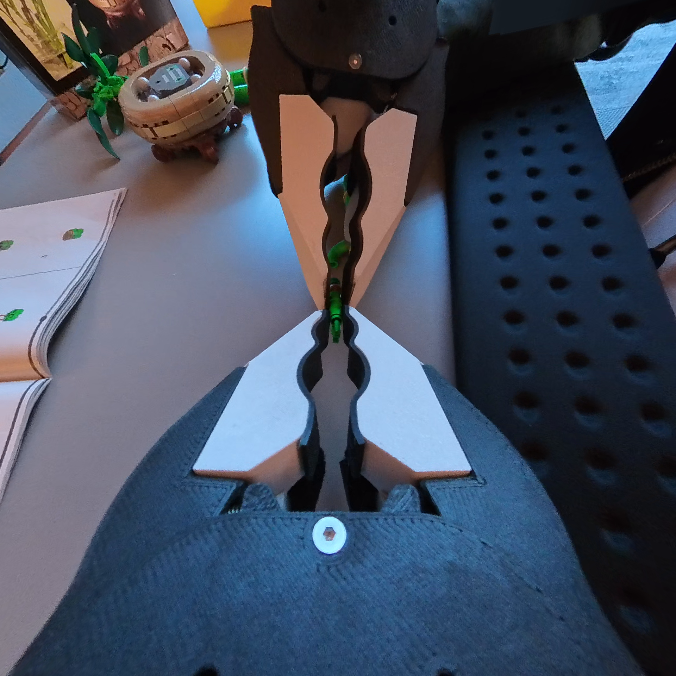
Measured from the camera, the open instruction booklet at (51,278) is 23.1 cm away.
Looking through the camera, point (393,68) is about 12.7 cm away.
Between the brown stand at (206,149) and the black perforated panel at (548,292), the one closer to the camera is the black perforated panel.
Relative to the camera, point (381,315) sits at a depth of 18.1 cm.
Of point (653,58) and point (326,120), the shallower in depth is point (326,120).
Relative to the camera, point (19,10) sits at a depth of 28.3 cm.
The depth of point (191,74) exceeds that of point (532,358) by 12.4 cm.
